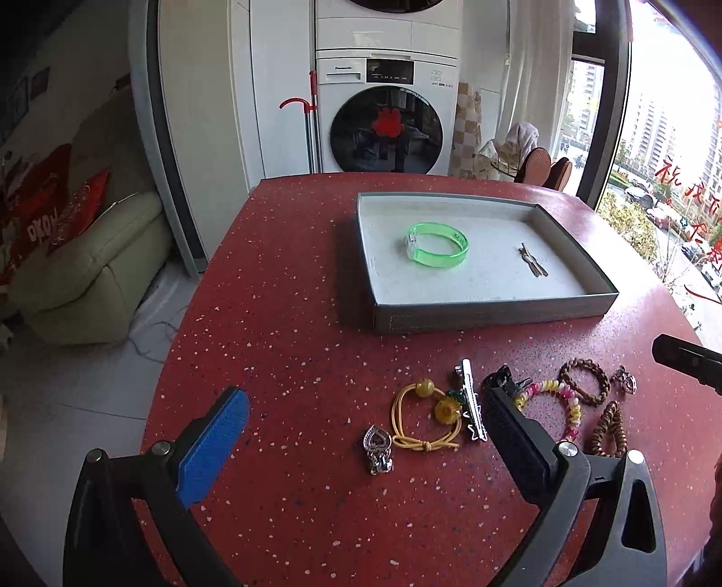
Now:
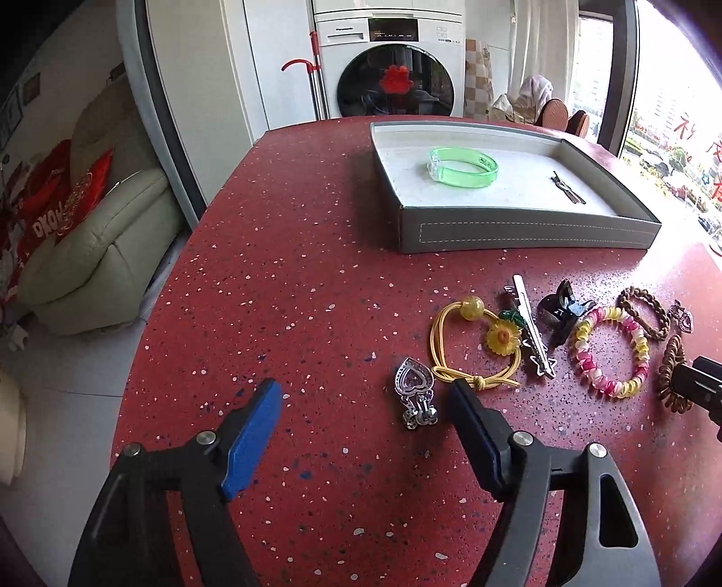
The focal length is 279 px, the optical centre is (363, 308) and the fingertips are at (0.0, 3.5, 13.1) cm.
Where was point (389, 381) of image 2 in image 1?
[359, 441]
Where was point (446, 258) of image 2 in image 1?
[410, 340]
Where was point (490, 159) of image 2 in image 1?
[462, 235]
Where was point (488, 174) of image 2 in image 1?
[457, 255]
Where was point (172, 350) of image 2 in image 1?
[186, 402]
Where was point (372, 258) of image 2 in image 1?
[351, 338]
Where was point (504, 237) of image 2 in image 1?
[462, 322]
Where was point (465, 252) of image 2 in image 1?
[428, 334]
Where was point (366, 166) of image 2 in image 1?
[350, 239]
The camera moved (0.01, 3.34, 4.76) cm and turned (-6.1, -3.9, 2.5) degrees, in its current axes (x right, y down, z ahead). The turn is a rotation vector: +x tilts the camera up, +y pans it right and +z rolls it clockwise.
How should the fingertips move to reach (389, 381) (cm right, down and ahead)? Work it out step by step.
Same point in image 1: (359, 441)
Lens distortion: too large to triangulate
Estimated depth ≈ 13.1 cm
Right of the camera = (x - centre x) * depth / focal length = (389 - 363) * 13.1 / 279 = 1.2 cm
Down from the camera = (y - centre y) * depth / focal length = (381 - 308) * 13.1 / 279 = 3.4 cm
Offset = (right, down, depth) - fingertips = (1.2, 3.4, 13.1) - (0.0, 3.5, 13.1) = (1.2, -0.1, 0.0) cm
Between the fingers? yes
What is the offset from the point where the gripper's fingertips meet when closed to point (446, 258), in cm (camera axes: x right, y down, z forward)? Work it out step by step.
Same point in image 1: (410, 340)
Lens distortion: small
Without the rotation = (410, 340) rotated by (6.1, 3.9, -2.5) degrees = (430, 308)
Shift in y = 308 - 258 = 50 px
Pixels from centre = 308 - 308 = 0 px
Depth = (focal length * move down - pixels from centre * move ahead) / shift = (279 * 3.34 - 0 * 4.76) / 50 = (931.86 - 0) / 50 = 931.86 / 50 = 18.6 cm
Right of the camera ≈ 5.7 cm
Down from the camera ≈ -3.5 cm
Offset = (right, down, depth) - fingertips = (5.7, -3.5, 18.6) - (0.0, 3.5, 13.1) = (5.7, -7.0, 5.5) cm
Between the fingers? no
